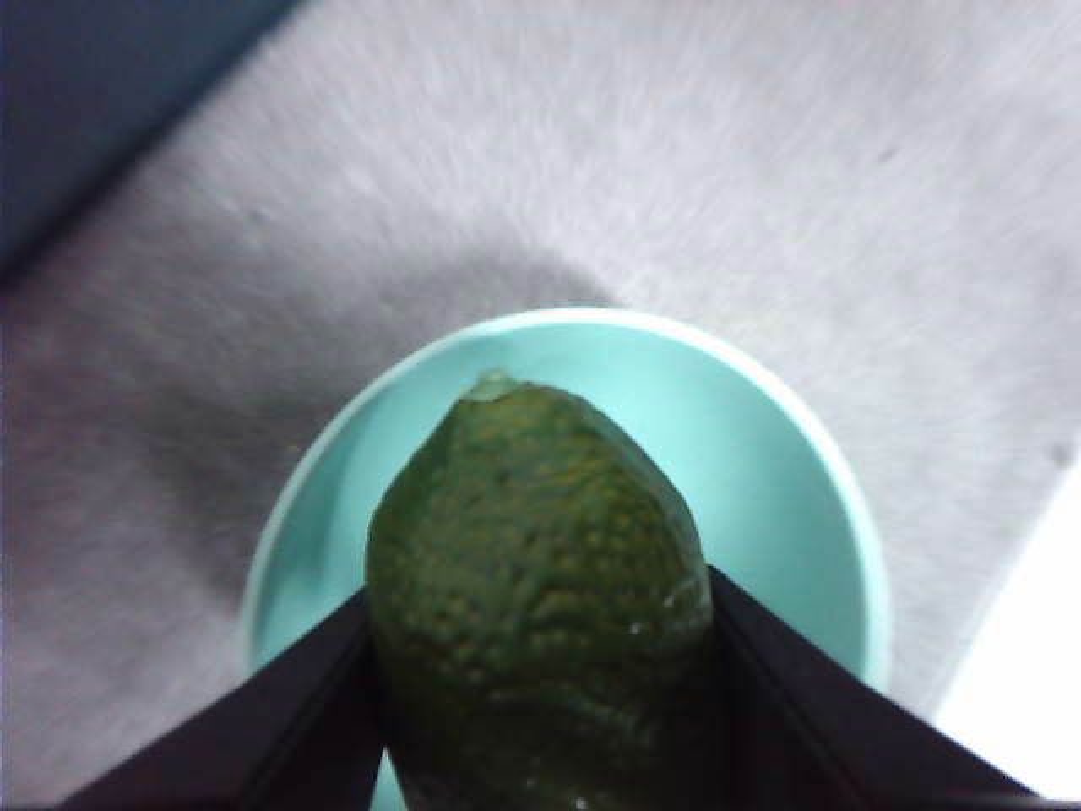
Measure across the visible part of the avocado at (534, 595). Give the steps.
Real size ≈ 4.6 cm
Endpoints: (370, 612), (708, 579)
Apparent size = sqrt((708 - 370)^2 + (612 - 579)^2) = 340 px
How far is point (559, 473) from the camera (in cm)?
10.0
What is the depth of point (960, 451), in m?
0.232
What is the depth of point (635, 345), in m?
0.156
